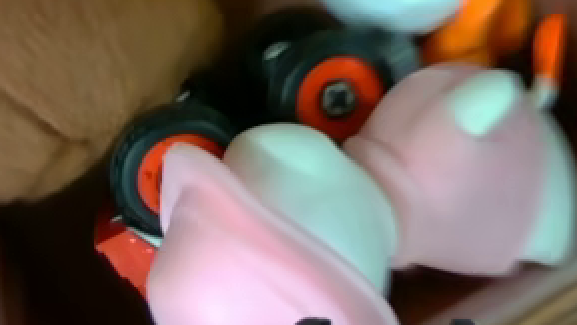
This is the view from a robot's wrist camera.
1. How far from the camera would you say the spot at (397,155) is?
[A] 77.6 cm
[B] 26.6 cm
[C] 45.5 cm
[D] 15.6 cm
D
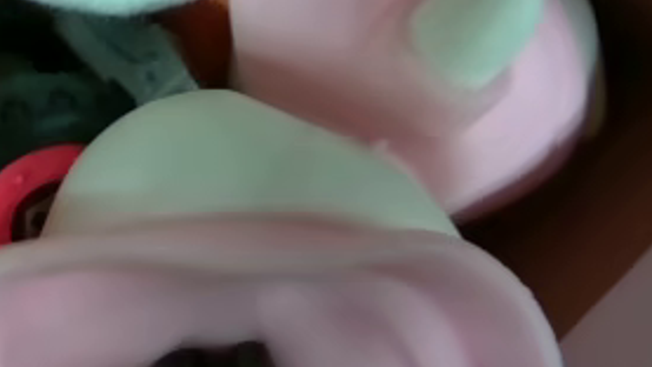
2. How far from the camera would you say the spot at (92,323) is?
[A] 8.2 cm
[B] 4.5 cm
A
